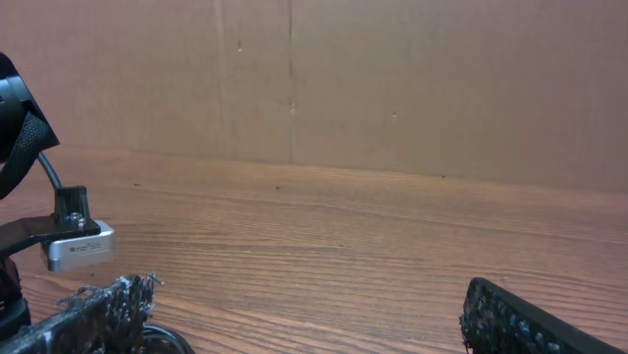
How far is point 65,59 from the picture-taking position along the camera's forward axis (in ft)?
2.213

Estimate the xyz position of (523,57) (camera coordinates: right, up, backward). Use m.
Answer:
(0.338, 0.188, -0.504)

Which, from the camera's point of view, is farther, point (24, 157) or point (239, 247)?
point (239, 247)

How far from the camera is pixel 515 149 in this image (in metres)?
0.559

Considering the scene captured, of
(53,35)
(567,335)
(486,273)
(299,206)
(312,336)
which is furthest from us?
(53,35)

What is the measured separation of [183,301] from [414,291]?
0.799 ft

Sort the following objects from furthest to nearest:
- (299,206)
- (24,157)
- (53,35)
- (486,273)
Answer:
(53,35) > (299,206) > (486,273) > (24,157)

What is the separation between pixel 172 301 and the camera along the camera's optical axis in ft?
1.080

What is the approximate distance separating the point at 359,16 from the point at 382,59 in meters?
0.080

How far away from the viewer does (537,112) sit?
1.737 ft

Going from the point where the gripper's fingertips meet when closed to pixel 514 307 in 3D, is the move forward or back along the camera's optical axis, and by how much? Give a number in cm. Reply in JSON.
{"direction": "back", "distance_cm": 2.2}

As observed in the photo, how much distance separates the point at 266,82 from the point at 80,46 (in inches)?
16.04

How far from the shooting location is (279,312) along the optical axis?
12.43 inches

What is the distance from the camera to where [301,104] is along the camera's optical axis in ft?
1.993

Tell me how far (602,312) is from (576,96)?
1.162 feet

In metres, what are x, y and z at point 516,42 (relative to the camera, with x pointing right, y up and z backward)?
(0.324, 0.209, -0.499)

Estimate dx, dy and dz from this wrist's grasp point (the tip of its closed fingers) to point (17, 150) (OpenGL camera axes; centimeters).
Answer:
(-18.0, 5.0, -9.9)

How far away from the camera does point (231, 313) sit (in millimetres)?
315

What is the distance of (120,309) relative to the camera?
7.7 cm

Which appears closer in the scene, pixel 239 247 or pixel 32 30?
pixel 239 247

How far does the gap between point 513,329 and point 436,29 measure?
54.3 cm

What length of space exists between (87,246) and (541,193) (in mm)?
635

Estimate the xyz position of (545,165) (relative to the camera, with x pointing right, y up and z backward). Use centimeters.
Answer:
(41.3, 1.7, -55.8)

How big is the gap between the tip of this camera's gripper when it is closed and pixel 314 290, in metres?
0.263

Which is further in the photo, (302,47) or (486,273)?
(302,47)

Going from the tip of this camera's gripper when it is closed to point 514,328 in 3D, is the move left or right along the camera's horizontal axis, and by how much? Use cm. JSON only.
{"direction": "right", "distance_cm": 4.7}

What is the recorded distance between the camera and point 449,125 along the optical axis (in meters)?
0.566
